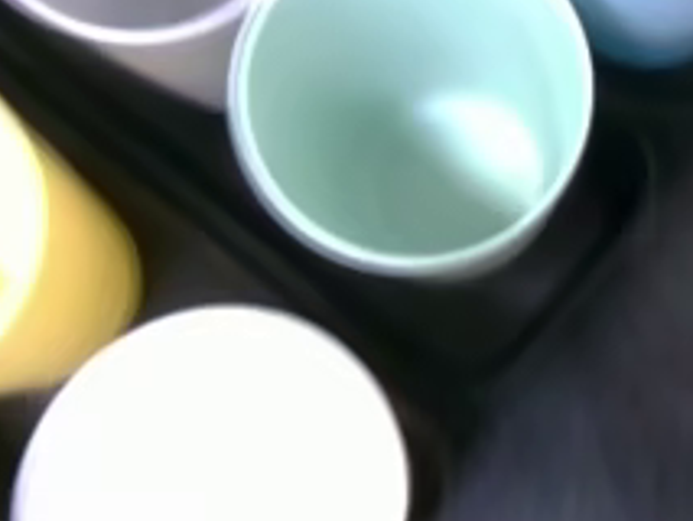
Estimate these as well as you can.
Q1. Could you estimate how far pixel column 95, row 421 is from the camera? Give it in metres.
A1. That's 0.210 metres.

Q2. Pixel column 213, row 105 or pixel column 43, row 255, which one's closer?
A2. Pixel column 43, row 255 is closer.

Q3. what depth is pixel column 499, row 392 at
Give it in metres.
A3. 0.284 metres from the camera.

Q4. Between pixel column 24, row 170 and pixel column 122, row 265, what's closest to the camera?
A4. Pixel column 24, row 170.

Q5. i need the depth for pixel column 649, row 206
Give it in metres.
A5. Maybe 0.282 metres.

Q6. How long would a straight line from pixel column 499, row 392 to pixel column 95, row 421 be? Give it in metres.
A6. Close to 0.113 metres.

Q7. how far is it pixel column 649, row 206 to pixel column 24, row 170
Give it in metres.
A7. Around 0.151 metres.

